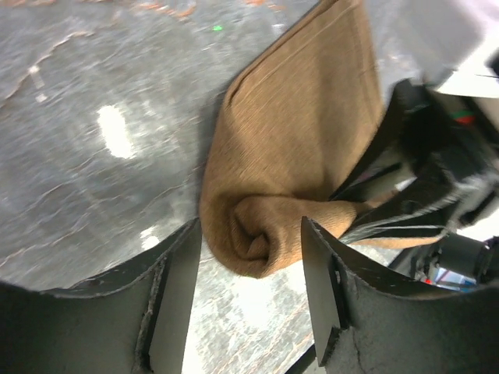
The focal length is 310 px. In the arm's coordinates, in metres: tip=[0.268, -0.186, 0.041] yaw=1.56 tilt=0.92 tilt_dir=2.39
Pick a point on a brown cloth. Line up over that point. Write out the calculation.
Brown cloth: at (300, 114)
Where the gripper would land: (213, 210)
Offset right in the picture ≈ 0.075 m
Offset up in the picture ≈ 0.051 m
Picture right, in the arm's axes = (cos(yaw), sin(yaw)) = (cos(1.56), sin(1.56)) = (0.011, 1.000)
Picture up, in the arm's axes = (-sin(yaw), cos(yaw)) = (-1.000, 0.011)
Move = offset right × picture right + offset up × picture up = 0.075 × (0.011, 1.000) + 0.051 × (-1.000, 0.011) = (-0.050, 0.076) m
New position = tip + move = (0.268, -0.186) + (-0.050, 0.076) = (0.218, -0.110) m
Distance to move = √((-0.050)² + 0.076²) = 0.091 m
Already lined up (within 0.02 m)? 0.091 ≥ 0.02, so no
